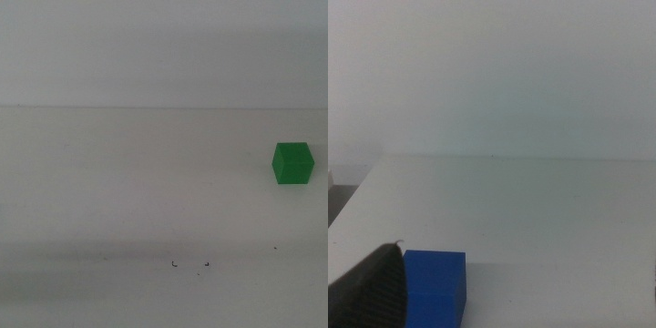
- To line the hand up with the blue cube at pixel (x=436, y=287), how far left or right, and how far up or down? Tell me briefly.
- Approximately 64 mm left and 124 mm down.
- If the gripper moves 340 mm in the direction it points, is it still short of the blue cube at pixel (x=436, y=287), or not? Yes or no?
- no
